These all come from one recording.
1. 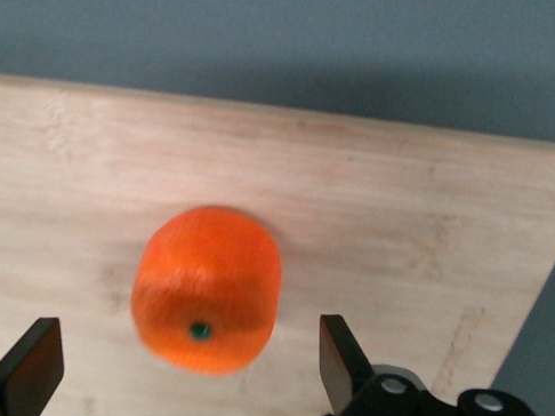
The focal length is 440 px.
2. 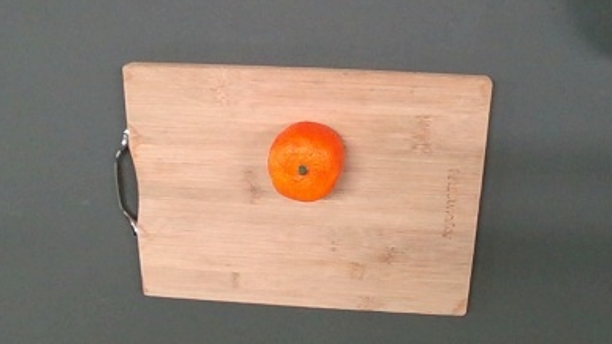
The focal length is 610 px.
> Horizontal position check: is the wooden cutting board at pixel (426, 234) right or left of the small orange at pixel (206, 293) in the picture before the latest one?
Right.
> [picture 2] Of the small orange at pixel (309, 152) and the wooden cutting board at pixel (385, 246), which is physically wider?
The wooden cutting board.
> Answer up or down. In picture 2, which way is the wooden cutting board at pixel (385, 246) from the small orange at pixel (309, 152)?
Down.
